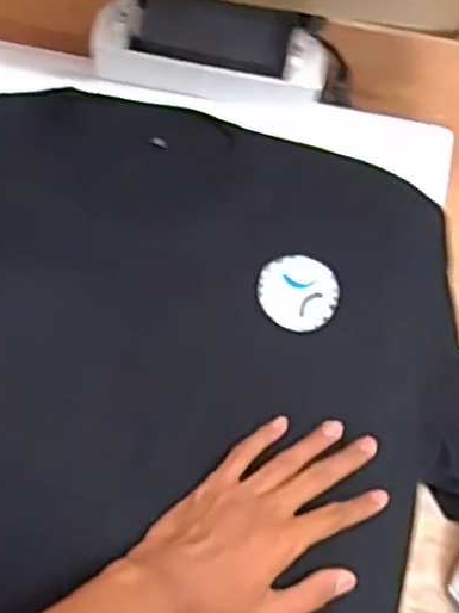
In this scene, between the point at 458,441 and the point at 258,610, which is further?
the point at 458,441

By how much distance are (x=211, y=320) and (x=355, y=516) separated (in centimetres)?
20.1

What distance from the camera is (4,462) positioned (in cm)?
63.0

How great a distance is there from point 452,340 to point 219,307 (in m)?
0.197

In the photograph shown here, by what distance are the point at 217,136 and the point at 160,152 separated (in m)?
0.047

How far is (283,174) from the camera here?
26.01 inches

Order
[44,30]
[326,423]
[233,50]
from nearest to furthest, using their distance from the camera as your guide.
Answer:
[326,423]
[233,50]
[44,30]

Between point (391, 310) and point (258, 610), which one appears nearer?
point (258, 610)

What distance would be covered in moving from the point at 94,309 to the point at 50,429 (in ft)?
0.331

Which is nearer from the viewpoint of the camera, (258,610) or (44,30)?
(258,610)

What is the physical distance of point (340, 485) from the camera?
57.8 centimetres

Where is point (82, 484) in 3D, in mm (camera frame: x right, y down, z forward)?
(-117, 142, 656)

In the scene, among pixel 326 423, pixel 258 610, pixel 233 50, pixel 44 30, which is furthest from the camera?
pixel 44 30

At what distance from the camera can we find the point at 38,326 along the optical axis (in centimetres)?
63.9

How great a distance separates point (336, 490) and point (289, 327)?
0.411 ft

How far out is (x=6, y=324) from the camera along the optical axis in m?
0.627

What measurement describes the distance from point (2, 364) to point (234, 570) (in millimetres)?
238

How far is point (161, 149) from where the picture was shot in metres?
0.656

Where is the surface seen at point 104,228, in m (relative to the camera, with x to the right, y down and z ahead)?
(-0.099, -0.062, 0.651)

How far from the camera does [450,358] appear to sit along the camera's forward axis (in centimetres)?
70.5

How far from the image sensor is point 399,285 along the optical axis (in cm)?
65.1

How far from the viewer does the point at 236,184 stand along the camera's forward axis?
2.184 ft

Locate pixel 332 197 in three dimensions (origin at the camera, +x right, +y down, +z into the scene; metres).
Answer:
(0.078, -0.085, 0.653)
